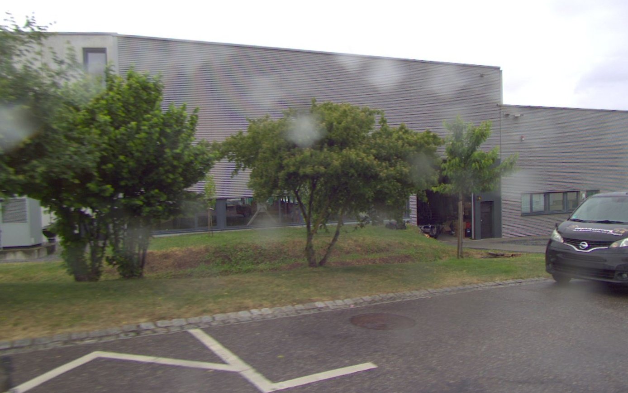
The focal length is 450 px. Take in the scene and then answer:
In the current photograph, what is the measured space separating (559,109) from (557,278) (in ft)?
78.6

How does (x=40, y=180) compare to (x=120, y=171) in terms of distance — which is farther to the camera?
(x=120, y=171)

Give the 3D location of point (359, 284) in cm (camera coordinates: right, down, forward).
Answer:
(78, 145, 755)

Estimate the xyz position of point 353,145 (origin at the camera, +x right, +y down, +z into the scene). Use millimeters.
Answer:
(736, -913, 8343)

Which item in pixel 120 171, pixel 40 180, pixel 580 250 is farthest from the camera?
pixel 580 250

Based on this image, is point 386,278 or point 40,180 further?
point 386,278

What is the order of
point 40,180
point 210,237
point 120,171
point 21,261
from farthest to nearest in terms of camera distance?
1. point 210,237
2. point 21,261
3. point 120,171
4. point 40,180

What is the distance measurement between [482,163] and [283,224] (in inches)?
421

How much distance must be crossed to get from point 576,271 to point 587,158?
83.3ft

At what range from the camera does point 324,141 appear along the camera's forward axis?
8224mm

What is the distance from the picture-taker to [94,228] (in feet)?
28.1

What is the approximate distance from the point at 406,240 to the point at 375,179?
1028 centimetres

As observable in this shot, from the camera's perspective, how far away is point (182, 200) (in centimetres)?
858

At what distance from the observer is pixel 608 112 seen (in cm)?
2975

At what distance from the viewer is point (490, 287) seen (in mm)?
7637

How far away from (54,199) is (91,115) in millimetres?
1810

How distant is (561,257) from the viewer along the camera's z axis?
7899 millimetres

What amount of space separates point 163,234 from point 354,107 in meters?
11.0

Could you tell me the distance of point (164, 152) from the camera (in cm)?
771

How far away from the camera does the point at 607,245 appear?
7.64 metres

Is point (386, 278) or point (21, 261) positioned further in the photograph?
point (21, 261)

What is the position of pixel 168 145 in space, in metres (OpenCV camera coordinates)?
(-2.61, -0.88, 7.97)

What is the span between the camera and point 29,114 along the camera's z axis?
5.67 metres
